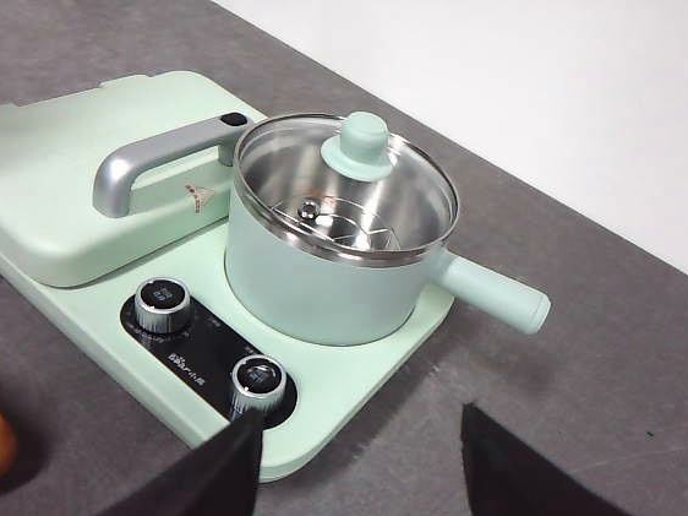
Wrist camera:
> What is the forward (approach-axis) distance from the jaw tips to the knob at <162, 300>?
22.2 centimeters
> How far should the end effector advance along its axis to be level with the lid at <295, 158>?
32.6 centimeters
> In the left-right direction, how far is the lid at <295, 158> from the fingers?
left 5.0 centimeters
